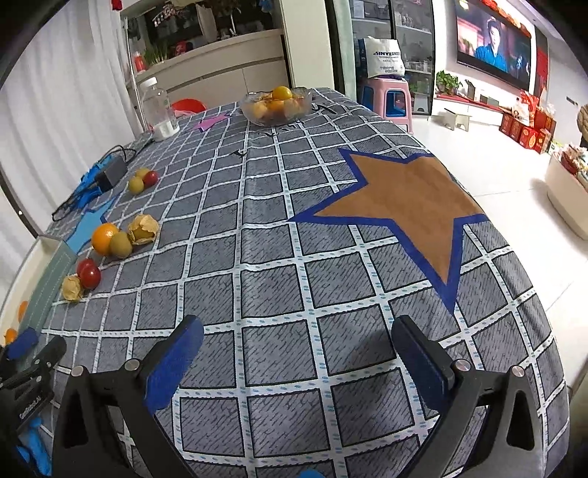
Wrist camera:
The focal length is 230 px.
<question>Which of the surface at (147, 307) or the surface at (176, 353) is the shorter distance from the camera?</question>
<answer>The surface at (176, 353)</answer>
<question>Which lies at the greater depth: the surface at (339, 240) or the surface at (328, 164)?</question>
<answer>The surface at (328, 164)</answer>
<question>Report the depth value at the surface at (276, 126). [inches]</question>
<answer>12.6 in</answer>
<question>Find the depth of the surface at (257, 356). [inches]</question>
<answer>4.4 in</answer>
